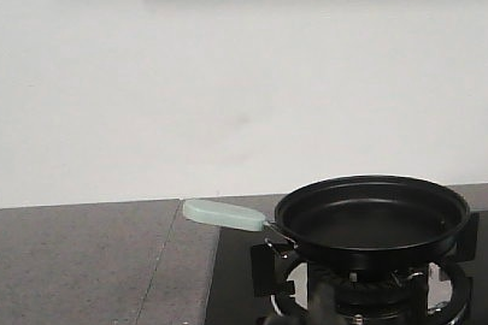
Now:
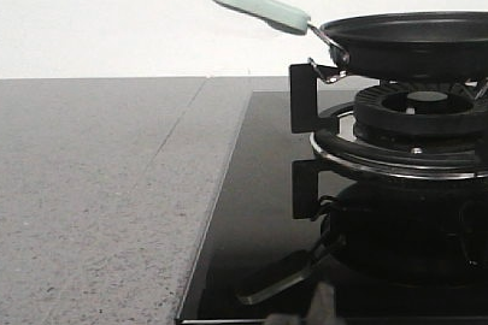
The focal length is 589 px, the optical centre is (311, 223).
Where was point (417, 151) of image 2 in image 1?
[358, 319]
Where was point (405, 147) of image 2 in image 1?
[348, 313]
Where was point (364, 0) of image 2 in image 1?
[317, 131]
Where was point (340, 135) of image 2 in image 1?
[296, 295]
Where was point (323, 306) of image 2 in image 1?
on the gripper
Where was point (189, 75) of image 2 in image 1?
[162, 198]
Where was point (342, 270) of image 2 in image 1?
out of view
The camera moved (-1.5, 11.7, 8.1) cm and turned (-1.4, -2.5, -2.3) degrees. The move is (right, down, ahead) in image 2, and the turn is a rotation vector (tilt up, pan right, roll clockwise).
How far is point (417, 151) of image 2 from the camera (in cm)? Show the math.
In image 1: (358, 319)
Lens distortion: small
Without the rotation = (358, 319) rotated by (1.4, 2.5, 2.3) degrees = (380, 307)
Disparity in y = 307 - 151 = 156 px
Pixels from centre = 307 - 223 = 84 px
Depth = (focal length * move down - pixels from centre * move ahead) / disparity = (589 * 11.7 - 84 * 8.1) / 156 = (6891.3 - 680.4) / 156 = 6210.9 / 156 = 39.8 cm
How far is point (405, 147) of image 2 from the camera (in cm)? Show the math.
In image 1: (348, 313)
Lens distortion: small
Without the rotation = (348, 313) rotated by (1.4, 2.5, 2.3) degrees = (370, 301)
Disparity in y = 301 - 147 = 154 px
Pixels from centre = 301 - 223 = 78 px
Depth = (focal length * move down - pixels from centre * move ahead) / disparity = (589 * 11.7 - 78 * 8.1) / 154 = (6891.3 - 631.8) / 154 = 6259.5 / 154 = 40.6 cm
